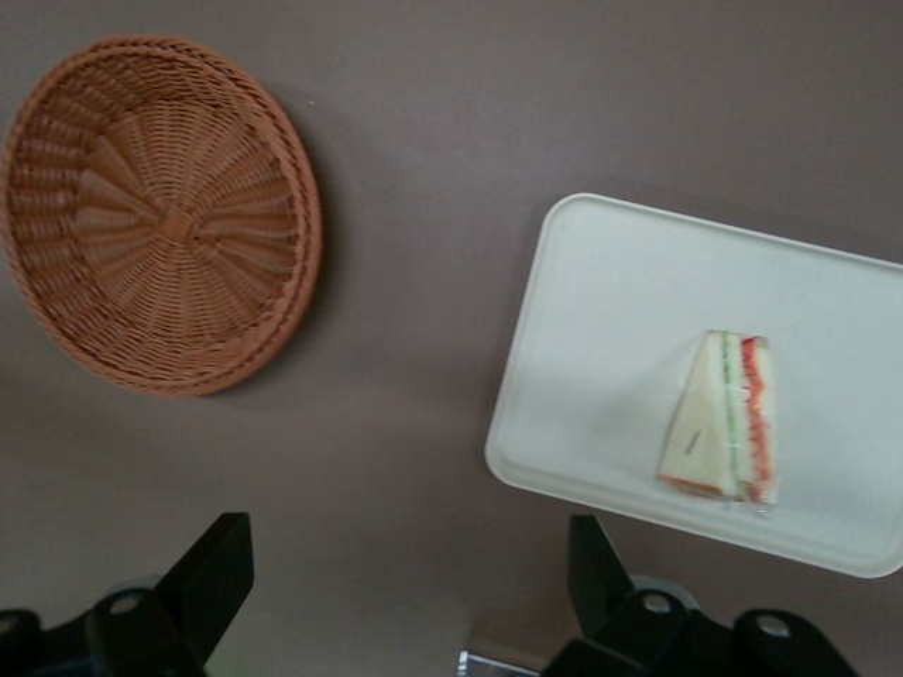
The breadth of the sandwich is about 8 centimeters.
The depth at the basket is 49 centimeters.
A straight line from the sandwich near x=724, y=418 to the basket near x=158, y=212 would be 51 centimeters long.
